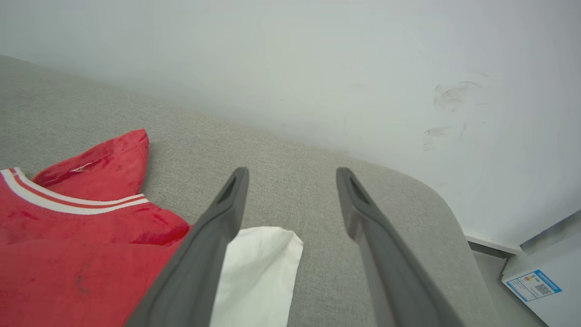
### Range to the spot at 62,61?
about 58.1 centimeters

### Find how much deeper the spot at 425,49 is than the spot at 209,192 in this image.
about 15.2 centimeters

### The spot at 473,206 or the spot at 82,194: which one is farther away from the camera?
the spot at 473,206

